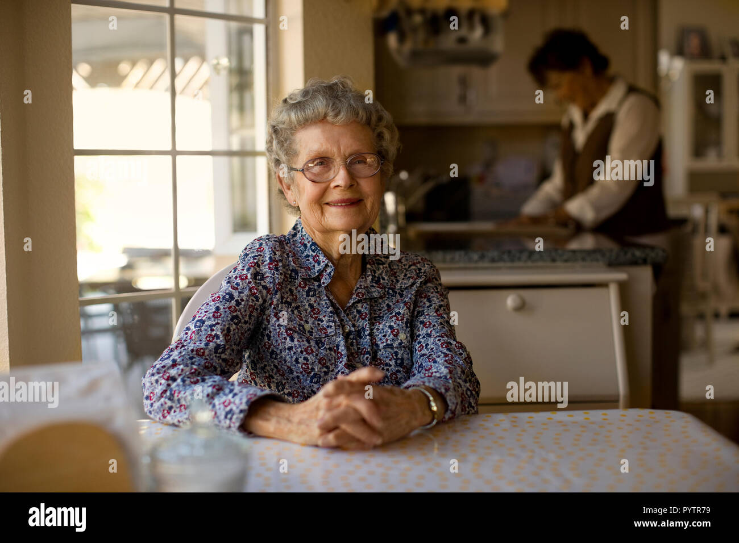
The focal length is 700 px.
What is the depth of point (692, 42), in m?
6.309
